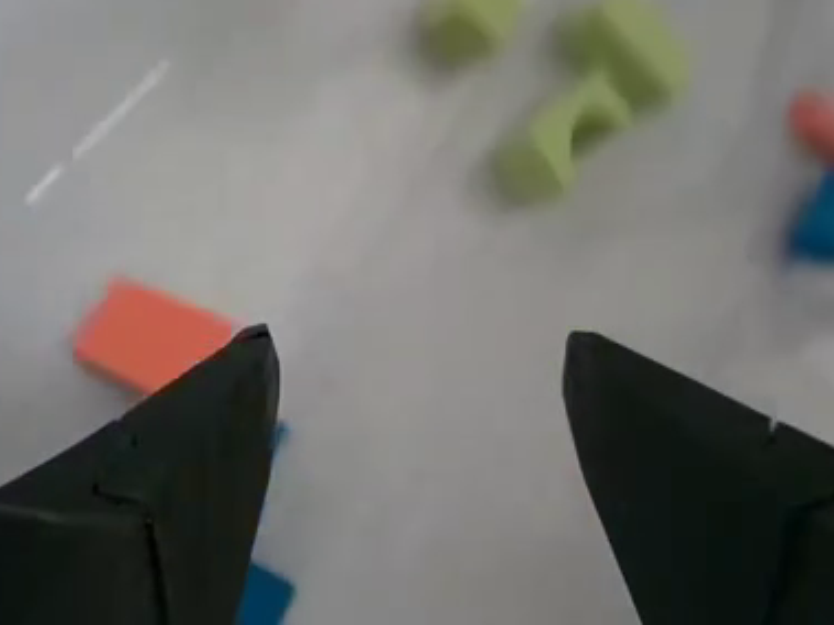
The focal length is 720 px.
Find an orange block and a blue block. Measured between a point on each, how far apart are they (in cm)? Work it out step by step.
Orange block: pixel (146, 335), depth ~ 21.3 cm
Blue block: pixel (826, 236), depth ~ 39.2 cm
Gap across the image ~ 32.4 cm
Depth gap = 39.2 - 21.3 = 17.9 cm
Distance = sqrt(gap across the image**2 + depth gap**2) = sqrt(32.4**2 + 17.9**2) = 37.0 cm
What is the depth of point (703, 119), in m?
0.390
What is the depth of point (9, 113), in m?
0.230
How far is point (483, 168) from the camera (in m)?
0.313
